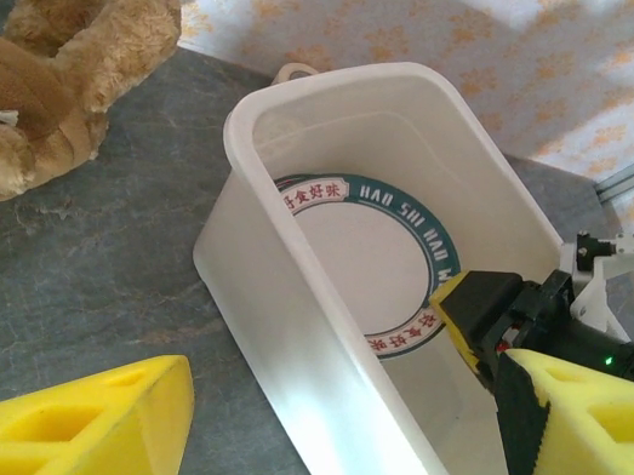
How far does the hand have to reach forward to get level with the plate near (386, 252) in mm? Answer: roughly 298 millimeters
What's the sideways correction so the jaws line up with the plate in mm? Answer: right 37 millimeters
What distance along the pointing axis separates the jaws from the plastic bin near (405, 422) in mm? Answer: roughly 98 millimeters
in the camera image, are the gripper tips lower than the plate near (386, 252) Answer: yes
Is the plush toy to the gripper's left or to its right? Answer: left
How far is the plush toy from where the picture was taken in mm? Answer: roughly 310 millimeters
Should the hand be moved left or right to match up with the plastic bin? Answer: right
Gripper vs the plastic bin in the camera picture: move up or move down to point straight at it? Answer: down
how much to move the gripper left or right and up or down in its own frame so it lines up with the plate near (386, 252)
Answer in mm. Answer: right 37 millimeters, down 158 millimeters
